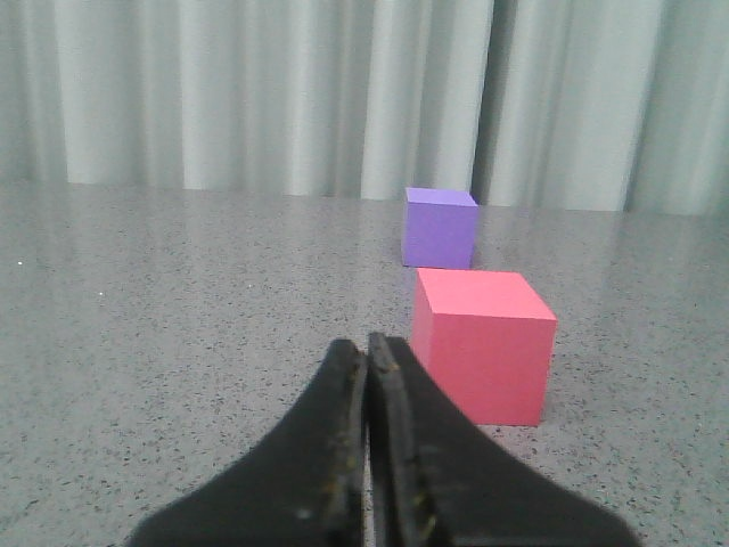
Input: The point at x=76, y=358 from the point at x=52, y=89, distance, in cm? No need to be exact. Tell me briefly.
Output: Measured in 3D, the distance from the point at x=76, y=358 to the point at x=52, y=89 is 51 centimetres.
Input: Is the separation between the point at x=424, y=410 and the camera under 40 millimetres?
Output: no
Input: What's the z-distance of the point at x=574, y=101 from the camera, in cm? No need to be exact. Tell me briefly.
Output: In this image, the depth of the point at x=574, y=101 is roughly 74 centimetres.
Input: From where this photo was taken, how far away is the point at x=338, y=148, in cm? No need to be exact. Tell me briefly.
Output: From where the picture was taken, the point at x=338, y=148 is about 75 centimetres away.
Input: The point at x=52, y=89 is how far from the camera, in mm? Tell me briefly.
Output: Along the camera's viewing axis, the point at x=52, y=89 is 694 millimetres out.
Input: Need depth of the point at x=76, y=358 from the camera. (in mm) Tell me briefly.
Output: The depth of the point at x=76, y=358 is 319 millimetres.
